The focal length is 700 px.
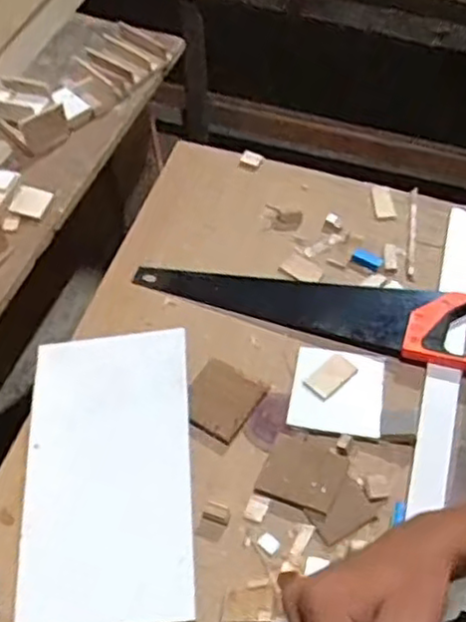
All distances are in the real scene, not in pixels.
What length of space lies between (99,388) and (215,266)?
0.782 feet

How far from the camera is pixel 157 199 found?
3.556 ft

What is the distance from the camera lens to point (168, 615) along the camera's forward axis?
2.396ft

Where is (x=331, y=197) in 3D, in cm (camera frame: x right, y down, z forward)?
(14.4, -16.4, 102.3)

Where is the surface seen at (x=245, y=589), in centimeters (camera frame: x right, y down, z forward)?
(1.3, 30.3, 73.8)

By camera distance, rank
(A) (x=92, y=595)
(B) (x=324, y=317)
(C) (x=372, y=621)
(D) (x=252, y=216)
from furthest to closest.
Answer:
(D) (x=252, y=216)
(B) (x=324, y=317)
(A) (x=92, y=595)
(C) (x=372, y=621)

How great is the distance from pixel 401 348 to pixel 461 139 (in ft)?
4.323

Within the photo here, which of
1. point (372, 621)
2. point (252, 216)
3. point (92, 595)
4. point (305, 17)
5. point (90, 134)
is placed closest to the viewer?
point (372, 621)

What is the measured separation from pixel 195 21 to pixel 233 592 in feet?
5.447

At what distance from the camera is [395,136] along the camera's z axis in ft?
6.419

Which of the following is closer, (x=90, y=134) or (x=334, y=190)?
(x=334, y=190)

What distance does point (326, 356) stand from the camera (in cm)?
87.6

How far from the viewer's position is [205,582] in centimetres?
74.7

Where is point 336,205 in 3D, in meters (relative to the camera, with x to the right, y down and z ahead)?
(0.150, -0.151, 1.014)

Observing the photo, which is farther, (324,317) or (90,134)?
(90,134)

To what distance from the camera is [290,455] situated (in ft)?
2.646

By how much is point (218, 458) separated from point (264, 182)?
433mm

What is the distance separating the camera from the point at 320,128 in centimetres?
205.6

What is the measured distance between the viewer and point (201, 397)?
867mm

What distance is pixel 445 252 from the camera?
97.3cm

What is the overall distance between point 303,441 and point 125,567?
0.812 ft

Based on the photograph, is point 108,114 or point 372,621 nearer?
point 372,621

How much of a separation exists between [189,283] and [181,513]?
0.327m
